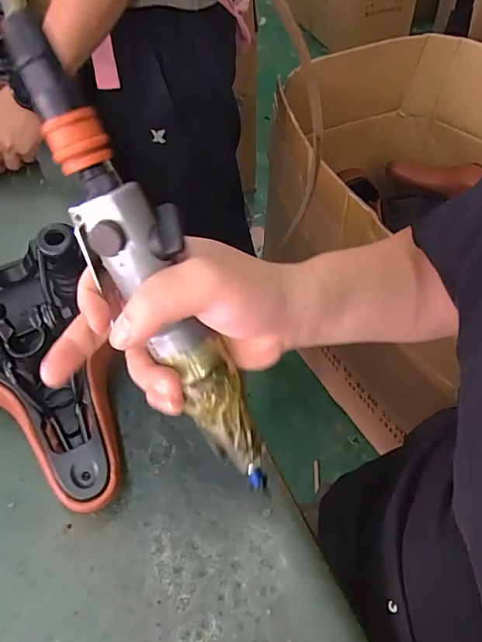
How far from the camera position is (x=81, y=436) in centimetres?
38.7

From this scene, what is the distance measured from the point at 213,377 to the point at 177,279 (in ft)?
0.23

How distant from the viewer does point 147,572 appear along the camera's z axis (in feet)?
1.19

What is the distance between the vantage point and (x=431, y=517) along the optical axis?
0.36 meters

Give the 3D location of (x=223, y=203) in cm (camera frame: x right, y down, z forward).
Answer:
(-3.2, -21.3, 84.3)

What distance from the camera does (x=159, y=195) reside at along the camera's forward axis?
30.86 inches

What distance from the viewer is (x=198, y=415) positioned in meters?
0.29

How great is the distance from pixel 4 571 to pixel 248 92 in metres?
1.50

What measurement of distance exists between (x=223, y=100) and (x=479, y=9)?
2.17m

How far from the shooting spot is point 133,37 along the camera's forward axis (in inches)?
22.60

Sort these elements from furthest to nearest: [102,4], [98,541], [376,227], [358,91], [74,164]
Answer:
[358,91]
[376,227]
[102,4]
[98,541]
[74,164]

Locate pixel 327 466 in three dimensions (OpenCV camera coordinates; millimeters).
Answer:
(209, 348, 1162)

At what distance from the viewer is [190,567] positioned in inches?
14.33

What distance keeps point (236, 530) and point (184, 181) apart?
570 mm

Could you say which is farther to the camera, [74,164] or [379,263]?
[379,263]

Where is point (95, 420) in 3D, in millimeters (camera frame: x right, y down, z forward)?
(-113, 77, 379)

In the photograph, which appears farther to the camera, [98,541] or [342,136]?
[342,136]

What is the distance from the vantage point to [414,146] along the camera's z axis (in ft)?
3.81

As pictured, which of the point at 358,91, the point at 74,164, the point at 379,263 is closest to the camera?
the point at 74,164

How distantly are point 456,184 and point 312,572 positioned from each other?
38.01 inches

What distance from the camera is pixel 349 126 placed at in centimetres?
111.1

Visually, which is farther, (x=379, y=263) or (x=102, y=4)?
(x=102, y=4)

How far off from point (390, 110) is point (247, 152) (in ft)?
2.21
